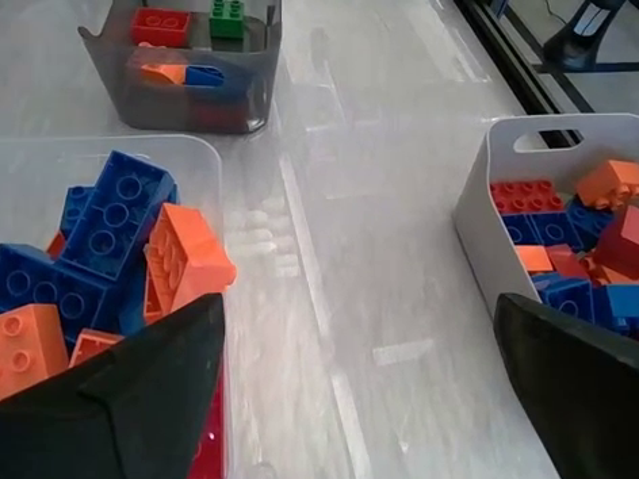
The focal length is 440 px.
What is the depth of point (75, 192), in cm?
26.3
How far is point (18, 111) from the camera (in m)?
0.365
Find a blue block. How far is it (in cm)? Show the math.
Position in the image: (134, 184)
Opposite edges: (92, 272), (146, 163)
Span in the image = √((146 - 92)² + (272 - 163)²) = 122 px
Actual span ≈ 6.5 cm
Distance from the camera = focal length · actual span / span in the image = 440 · 6.5 / 122 = 23.4 cm
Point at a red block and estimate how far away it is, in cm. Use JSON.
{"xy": [636, 238], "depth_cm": 27.1}
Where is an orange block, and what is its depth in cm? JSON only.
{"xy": [14, 340], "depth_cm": 19.6}
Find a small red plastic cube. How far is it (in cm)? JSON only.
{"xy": [159, 27], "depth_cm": 41.7}
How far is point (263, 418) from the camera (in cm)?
25.1
